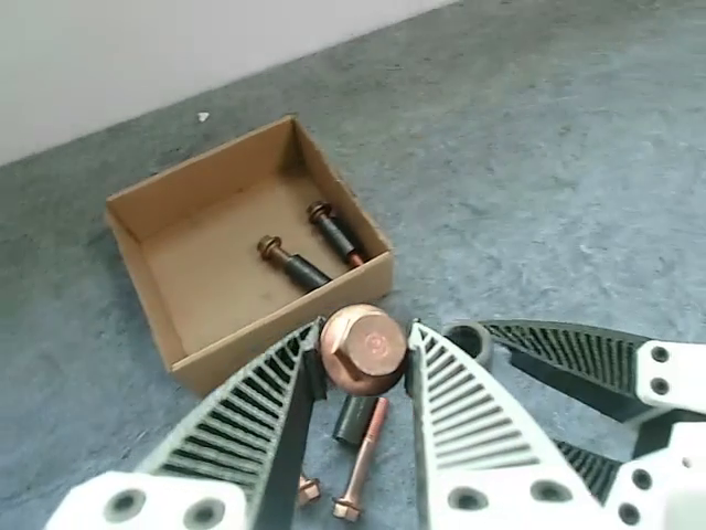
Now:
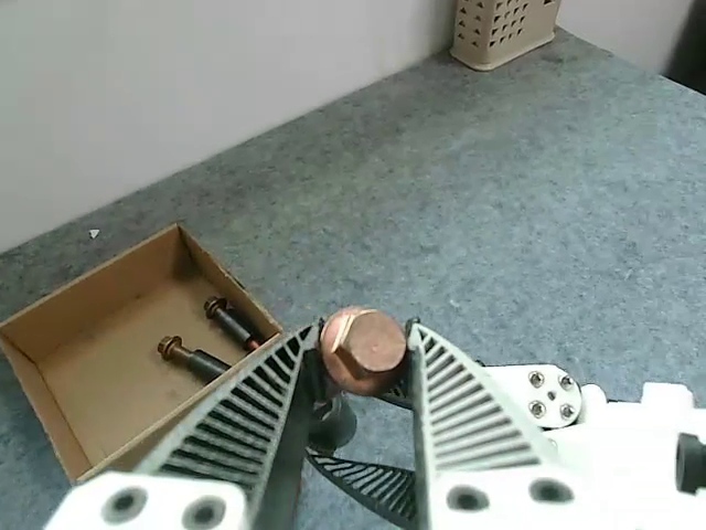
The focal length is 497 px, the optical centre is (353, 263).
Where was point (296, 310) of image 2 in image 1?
[403, 229]
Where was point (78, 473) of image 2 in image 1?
[173, 360]
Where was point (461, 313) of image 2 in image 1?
[592, 261]
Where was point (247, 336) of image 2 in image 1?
[350, 249]
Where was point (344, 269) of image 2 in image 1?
[462, 193]
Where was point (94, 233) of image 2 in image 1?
[203, 116]
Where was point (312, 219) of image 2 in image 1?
[433, 130]
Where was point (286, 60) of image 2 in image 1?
out of view
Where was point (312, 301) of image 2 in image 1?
[424, 222]
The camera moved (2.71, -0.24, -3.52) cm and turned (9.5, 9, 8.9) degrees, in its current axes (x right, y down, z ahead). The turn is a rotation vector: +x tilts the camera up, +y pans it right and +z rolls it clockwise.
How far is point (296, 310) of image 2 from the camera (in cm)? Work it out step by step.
Match in image 1: (403, 229)
Lens distortion: small
With the camera's turn undone = (403, 229) rotated by (-9.5, -9, -8.9) degrees = (325, 310)
Shift in x = 325 - 296 = 29 px
Pixels from centre = 325 - 353 = -28 px
Depth = (focal length * move right - pixels from centre * move ahead) / shift = (497 * 2.71 - (-28) * (-3.52)) / 29 = (1346.87 - 98.56) / 29 = 1248.31 / 29 = 43.0 cm
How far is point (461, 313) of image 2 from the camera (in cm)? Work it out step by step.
Match in image 1: (592, 261)
Lens distortion: small
With the camera's turn undone = (592, 261) rotated by (-9.5, -9, -8.9) degrees = (507, 312)
Shift in x = 507 - 461 = 46 px
Pixels from centre = 507 - 353 = 154 px
Depth = (focal length * move right - pixels from centre * move ahead) / shift = (497 * 2.71 - 154 * (-3.52)) / 46 = (1346.87 - (-542.08)) / 46 = 1888.95 / 46 = 41.1 cm
